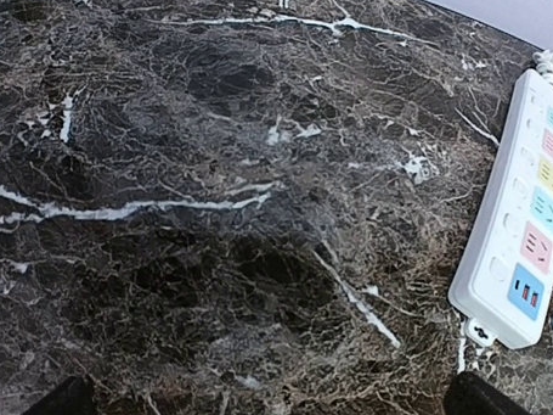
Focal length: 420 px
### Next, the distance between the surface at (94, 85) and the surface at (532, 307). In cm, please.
35.9 centimeters

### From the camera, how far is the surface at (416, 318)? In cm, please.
26.8 centimeters

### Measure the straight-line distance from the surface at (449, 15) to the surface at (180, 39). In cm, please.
32.8 centimeters

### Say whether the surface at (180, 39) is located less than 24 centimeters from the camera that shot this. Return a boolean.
False

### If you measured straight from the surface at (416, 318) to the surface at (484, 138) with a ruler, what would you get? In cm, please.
19.6 centimeters

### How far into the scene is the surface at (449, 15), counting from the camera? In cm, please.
43.8 centimeters

